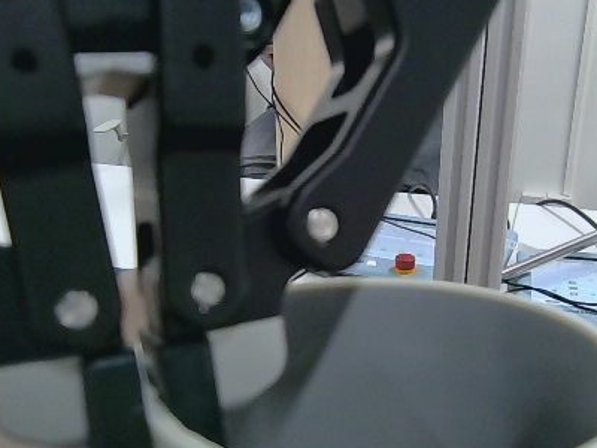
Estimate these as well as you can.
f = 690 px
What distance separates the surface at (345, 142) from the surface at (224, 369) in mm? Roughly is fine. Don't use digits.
Forty-one millimetres
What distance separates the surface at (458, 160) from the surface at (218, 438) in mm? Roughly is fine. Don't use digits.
Five hundred twenty-eight millimetres
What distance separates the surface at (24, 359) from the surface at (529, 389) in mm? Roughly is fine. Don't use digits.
Ninety-three millimetres
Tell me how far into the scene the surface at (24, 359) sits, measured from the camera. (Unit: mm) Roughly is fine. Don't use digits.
Ninety-six millimetres
